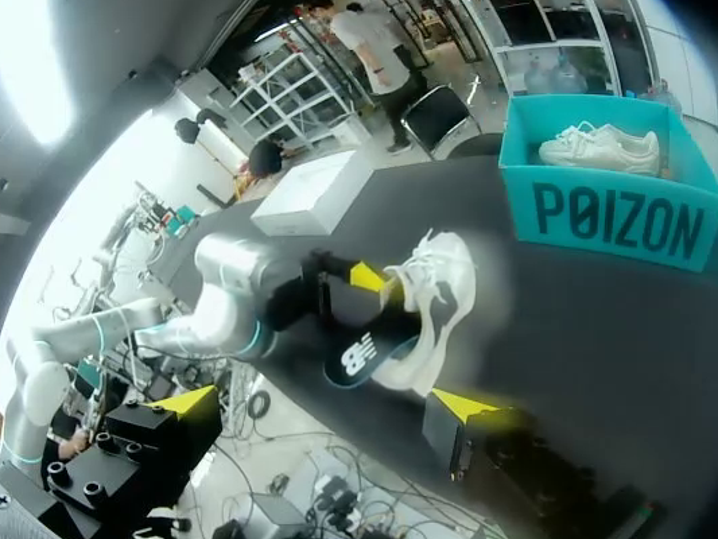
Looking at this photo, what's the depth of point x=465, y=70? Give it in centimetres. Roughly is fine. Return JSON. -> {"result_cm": 339}
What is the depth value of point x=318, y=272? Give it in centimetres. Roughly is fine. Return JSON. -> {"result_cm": 38}
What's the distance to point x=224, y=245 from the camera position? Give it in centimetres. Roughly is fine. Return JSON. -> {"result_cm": 46}
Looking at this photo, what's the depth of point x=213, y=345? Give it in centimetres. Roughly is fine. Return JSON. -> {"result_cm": 46}
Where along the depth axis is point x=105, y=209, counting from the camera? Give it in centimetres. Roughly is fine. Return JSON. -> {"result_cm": 291}
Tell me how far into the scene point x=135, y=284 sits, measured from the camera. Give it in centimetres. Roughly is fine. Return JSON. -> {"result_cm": 333}
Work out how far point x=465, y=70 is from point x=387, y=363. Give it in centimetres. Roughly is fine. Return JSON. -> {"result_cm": 473}
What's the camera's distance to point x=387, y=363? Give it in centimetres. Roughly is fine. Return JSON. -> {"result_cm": 35}
